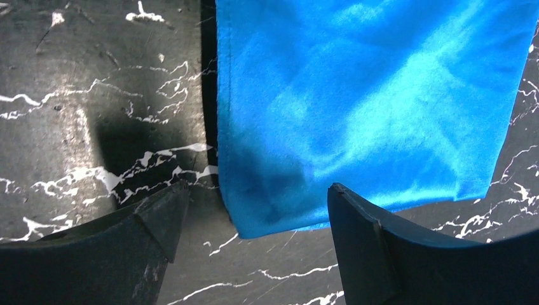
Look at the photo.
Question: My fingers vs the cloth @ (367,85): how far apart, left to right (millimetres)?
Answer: right: 72

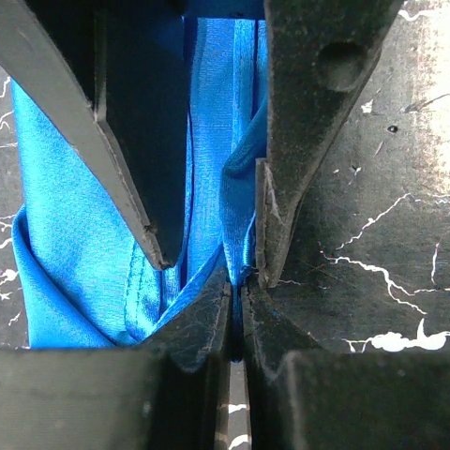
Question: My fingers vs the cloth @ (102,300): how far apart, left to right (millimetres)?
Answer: left: 60

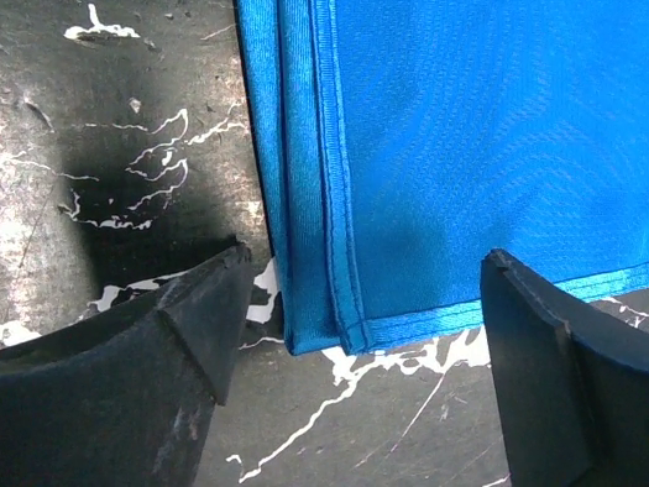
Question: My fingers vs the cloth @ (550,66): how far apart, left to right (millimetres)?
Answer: right: 64

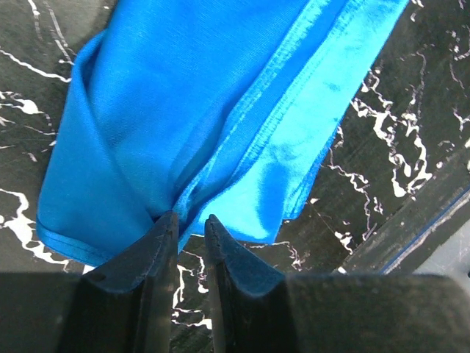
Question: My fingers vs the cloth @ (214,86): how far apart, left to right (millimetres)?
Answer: right: 12

